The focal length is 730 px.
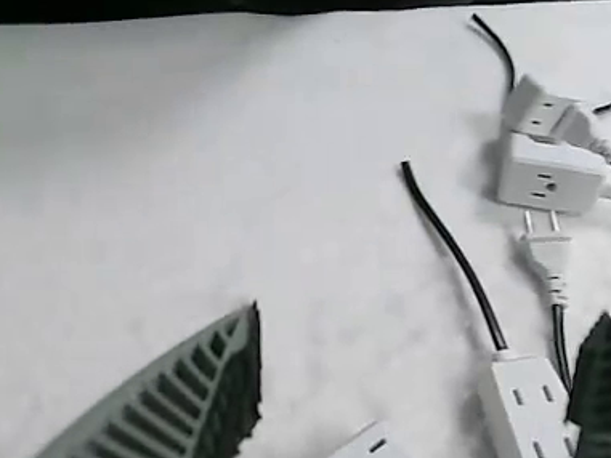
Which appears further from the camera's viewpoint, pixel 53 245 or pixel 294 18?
pixel 294 18

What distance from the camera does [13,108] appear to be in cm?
36.2

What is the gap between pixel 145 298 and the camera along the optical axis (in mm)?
299

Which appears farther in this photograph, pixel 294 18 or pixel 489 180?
pixel 294 18

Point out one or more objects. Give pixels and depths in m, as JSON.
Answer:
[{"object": "outlet sockets", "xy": [552, 175], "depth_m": 0.336}]

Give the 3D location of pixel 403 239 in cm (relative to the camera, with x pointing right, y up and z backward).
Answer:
(4.3, -0.4, -32.0)

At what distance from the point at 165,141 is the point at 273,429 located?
0.154 m

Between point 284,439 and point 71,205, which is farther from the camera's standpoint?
point 71,205

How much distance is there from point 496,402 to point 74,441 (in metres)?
0.197

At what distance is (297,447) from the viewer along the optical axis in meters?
0.264

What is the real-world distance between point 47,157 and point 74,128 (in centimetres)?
2.2

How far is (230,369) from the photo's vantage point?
4.49 inches

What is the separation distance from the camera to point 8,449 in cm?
25.9

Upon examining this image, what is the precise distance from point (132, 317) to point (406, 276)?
4.48 inches

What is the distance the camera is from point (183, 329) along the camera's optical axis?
29.2 cm

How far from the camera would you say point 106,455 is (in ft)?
0.304

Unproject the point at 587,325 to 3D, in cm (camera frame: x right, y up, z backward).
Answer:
(11.4, -3.9, -30.3)

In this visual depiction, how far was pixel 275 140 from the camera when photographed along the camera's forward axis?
1.166 ft
